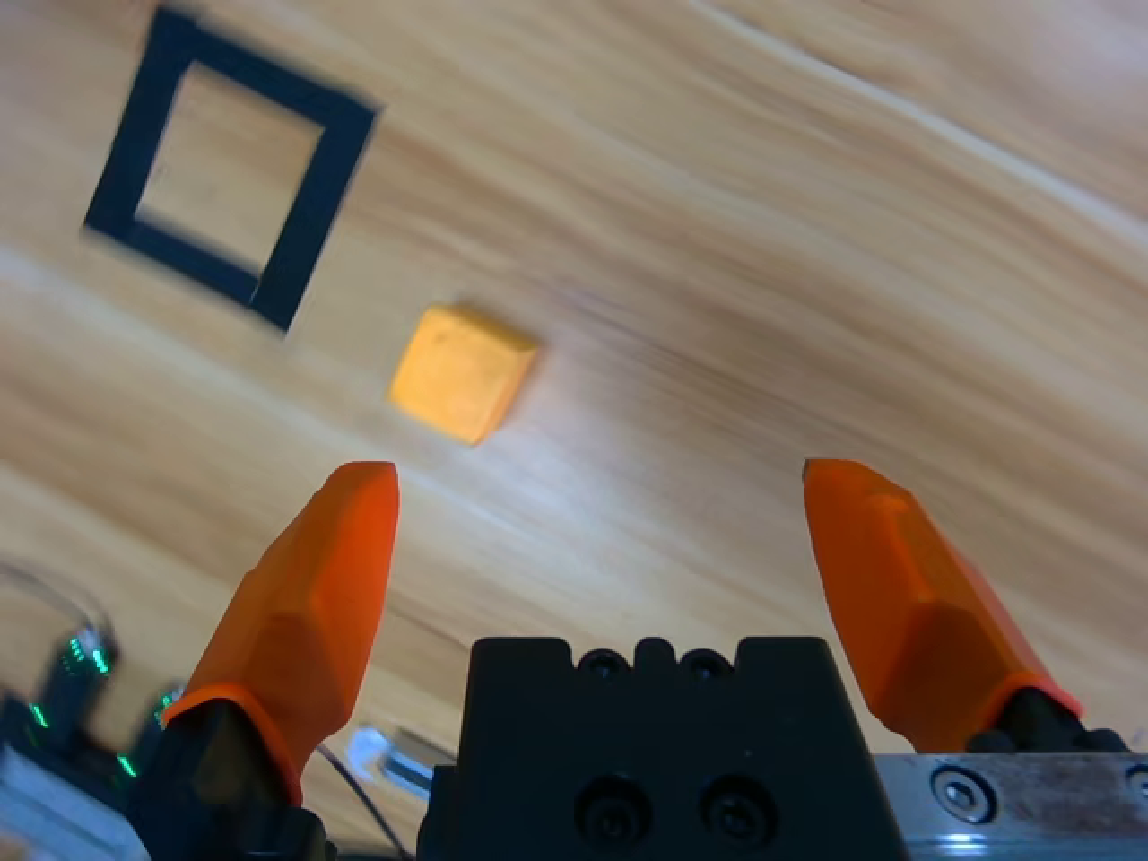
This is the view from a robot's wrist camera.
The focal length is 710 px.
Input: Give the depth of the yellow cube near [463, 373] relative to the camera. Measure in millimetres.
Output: Roughly 265 millimetres.
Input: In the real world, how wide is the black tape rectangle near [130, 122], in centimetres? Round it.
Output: 10 centimetres wide.
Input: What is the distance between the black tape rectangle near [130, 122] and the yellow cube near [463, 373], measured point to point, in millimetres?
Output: Somewhere around 185 millimetres.
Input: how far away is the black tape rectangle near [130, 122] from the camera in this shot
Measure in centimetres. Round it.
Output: It's 29 centimetres away.
